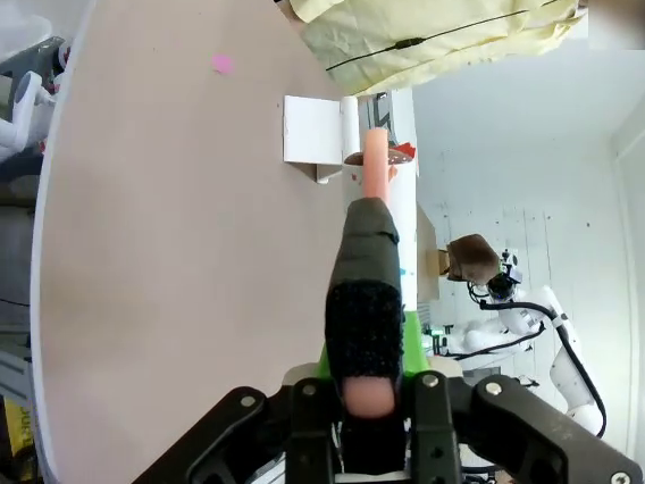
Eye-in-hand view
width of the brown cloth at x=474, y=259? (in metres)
Approx. 0.129 m.
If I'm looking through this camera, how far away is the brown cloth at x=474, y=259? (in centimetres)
Approx. 103.2 cm.
